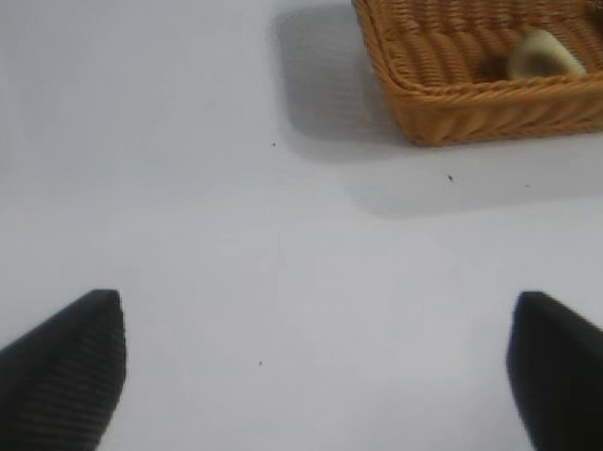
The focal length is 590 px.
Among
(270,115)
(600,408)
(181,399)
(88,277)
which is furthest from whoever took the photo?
(270,115)

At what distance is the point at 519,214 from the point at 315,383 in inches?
7.73

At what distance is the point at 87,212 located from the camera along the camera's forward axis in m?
0.45

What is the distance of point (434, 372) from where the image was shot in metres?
0.36

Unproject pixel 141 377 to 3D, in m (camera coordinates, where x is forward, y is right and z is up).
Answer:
(0.374, -0.098, -0.094)

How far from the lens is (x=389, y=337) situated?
1.247 feet

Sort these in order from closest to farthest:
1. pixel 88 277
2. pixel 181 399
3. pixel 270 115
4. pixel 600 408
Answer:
pixel 600 408 → pixel 181 399 → pixel 88 277 → pixel 270 115

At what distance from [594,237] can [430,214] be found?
117 mm

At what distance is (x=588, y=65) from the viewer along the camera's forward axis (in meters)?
0.51

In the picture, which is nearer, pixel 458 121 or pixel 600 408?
pixel 600 408

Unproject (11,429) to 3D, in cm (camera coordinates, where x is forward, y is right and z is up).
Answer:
(8.4, -3.9, -2.8)

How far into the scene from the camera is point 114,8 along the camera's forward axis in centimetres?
60.0

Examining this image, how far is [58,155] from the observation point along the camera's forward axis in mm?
488

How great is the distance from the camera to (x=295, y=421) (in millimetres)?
353

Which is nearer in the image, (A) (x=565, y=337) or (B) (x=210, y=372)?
(A) (x=565, y=337)

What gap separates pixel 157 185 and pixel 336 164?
141mm

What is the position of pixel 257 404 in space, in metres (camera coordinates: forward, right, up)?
(0.360, -0.026, -0.107)

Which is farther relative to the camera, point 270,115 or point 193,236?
point 270,115

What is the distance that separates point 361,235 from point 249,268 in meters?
0.08

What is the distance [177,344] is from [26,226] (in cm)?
15.9

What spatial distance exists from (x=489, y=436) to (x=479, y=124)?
0.721 ft

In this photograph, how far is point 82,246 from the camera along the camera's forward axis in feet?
1.43

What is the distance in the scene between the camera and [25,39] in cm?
57.5
